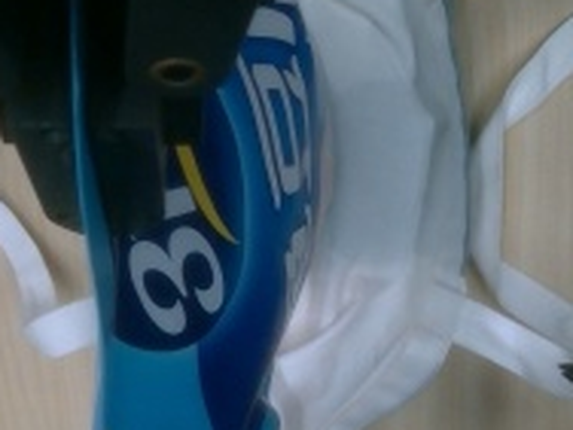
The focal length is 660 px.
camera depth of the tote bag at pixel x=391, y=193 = 35.1 centimeters
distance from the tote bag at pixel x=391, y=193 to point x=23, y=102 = 28.9 centimeters
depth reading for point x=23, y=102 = 7.4 centimeters
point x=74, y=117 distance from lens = 7.6 centimeters
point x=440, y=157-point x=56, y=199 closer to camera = Point x=56, y=199
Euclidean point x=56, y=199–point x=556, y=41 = 34.8 centimeters
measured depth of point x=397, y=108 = 35.0 centimeters
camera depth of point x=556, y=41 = 38.1 centimeters
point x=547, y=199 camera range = 39.4 centimeters
